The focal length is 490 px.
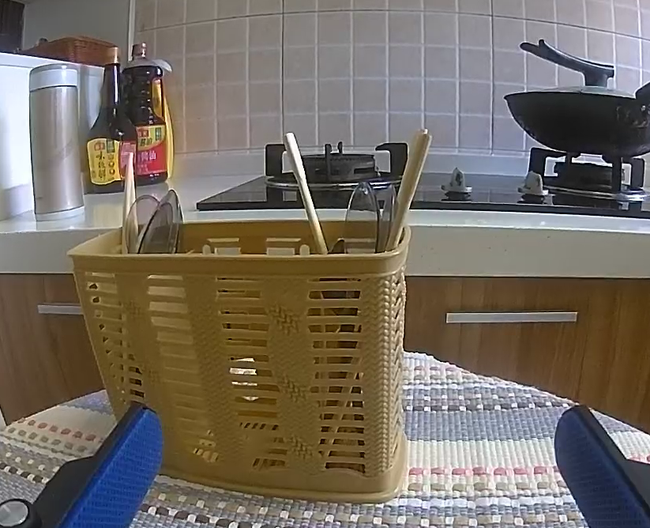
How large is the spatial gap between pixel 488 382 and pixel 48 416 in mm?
355

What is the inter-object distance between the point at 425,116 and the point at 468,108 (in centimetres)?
9.6

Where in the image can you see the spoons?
(369, 217)

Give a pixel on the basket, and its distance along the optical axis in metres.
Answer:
(246, 352), 0.233 metres

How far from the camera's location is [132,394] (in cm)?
26.9

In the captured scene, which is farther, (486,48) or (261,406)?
(486,48)

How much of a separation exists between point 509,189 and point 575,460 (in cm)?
63.4

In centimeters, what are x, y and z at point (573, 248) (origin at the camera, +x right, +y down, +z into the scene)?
(24.4, -1.7, 43.5)

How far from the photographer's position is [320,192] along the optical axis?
25.23 inches

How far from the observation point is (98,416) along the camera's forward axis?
34.1 centimetres

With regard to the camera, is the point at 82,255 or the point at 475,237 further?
the point at 475,237

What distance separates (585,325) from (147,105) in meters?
0.857

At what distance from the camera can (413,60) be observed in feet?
3.140

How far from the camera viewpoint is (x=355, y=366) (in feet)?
0.743

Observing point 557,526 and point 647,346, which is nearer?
point 557,526

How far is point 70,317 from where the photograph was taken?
52.7 centimetres

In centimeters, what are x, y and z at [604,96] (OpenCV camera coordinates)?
(38.1, -23.7, 56.3)

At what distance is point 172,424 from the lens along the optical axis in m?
0.264

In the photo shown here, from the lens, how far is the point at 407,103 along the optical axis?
0.983 meters
